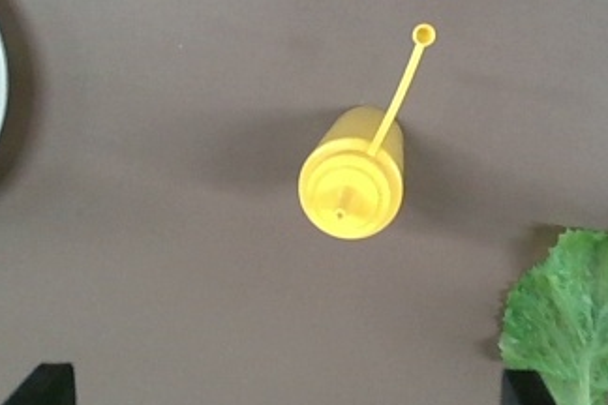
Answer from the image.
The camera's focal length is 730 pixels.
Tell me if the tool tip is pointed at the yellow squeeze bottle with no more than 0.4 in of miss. no
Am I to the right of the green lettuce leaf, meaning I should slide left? no
